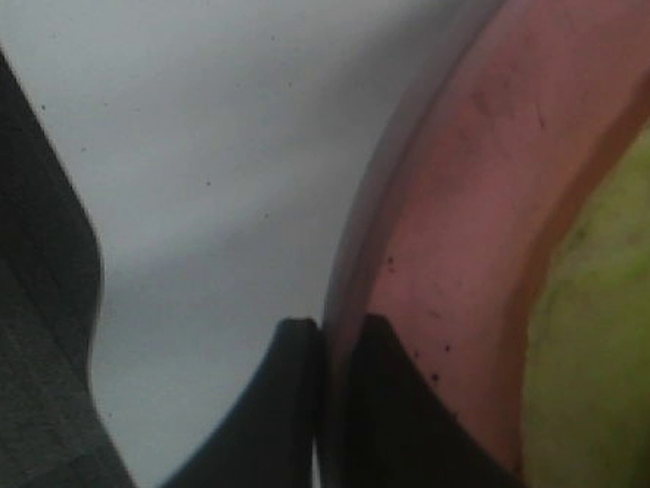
[INFO] front-most of pixel column 174, row 273, pixel column 86, row 16: Pixel column 86, row 16
[INFO] farther item, pixel column 273, row 437 vs pixel column 637, row 40: Pixel column 637, row 40
[INFO] pixel column 649, row 420 depth estimate: 14 cm
